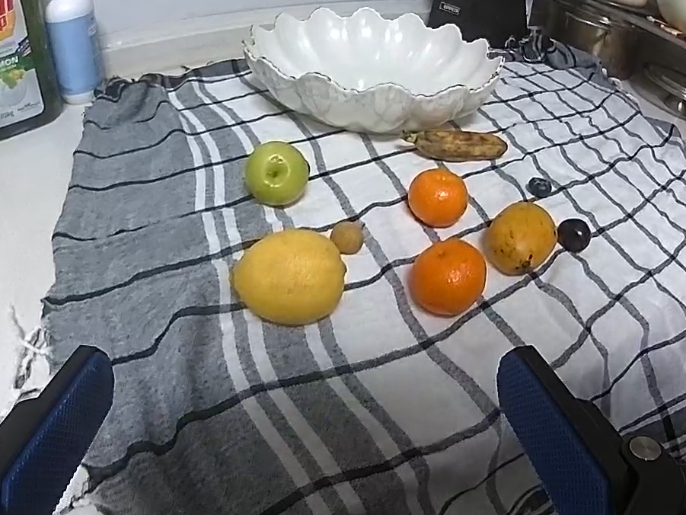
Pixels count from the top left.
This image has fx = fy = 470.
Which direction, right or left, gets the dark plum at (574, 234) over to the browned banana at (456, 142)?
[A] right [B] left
B
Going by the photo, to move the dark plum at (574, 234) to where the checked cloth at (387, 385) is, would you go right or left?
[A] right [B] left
B
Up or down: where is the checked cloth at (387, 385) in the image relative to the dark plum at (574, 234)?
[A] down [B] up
A
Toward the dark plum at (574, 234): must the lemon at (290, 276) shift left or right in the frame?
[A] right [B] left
A
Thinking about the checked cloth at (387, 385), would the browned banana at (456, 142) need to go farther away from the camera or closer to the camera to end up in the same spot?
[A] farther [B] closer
B
